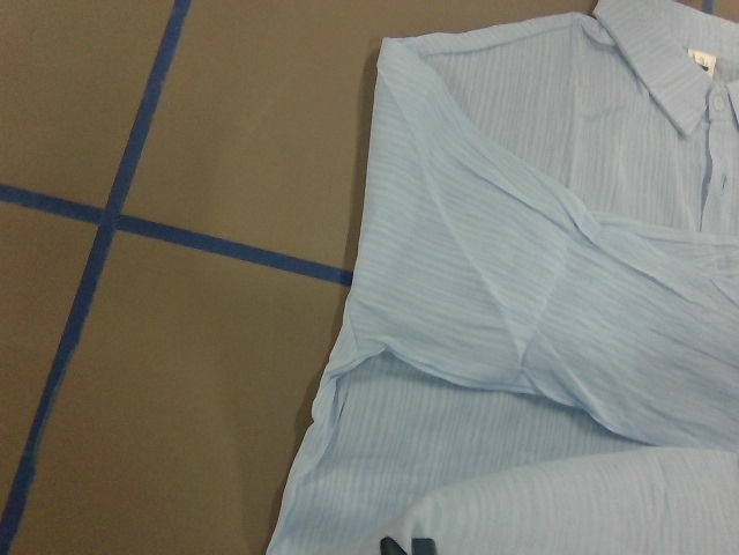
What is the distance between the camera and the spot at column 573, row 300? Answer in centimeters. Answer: 37.1 centimeters
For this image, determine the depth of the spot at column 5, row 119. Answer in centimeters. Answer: 32.1 centimeters
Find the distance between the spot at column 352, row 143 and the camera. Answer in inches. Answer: 14.3 inches
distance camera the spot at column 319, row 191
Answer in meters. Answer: 0.352 meters
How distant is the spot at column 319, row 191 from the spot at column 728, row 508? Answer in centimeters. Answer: 29.2 centimeters
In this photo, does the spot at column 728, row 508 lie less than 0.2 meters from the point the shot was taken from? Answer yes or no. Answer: No
